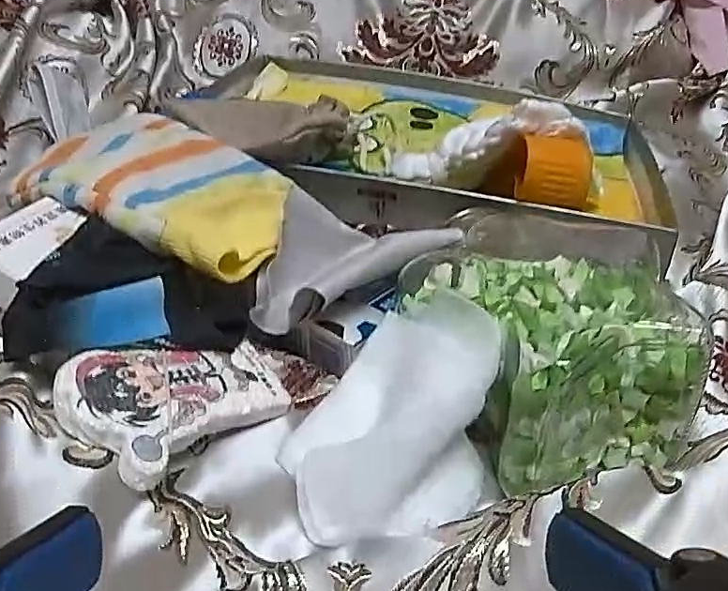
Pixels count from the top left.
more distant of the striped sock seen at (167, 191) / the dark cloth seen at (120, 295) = striped sock
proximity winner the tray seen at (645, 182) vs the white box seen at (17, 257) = white box
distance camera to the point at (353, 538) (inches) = 9.4
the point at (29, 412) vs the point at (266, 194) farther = point at (266, 194)
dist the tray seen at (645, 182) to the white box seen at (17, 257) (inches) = 16.5
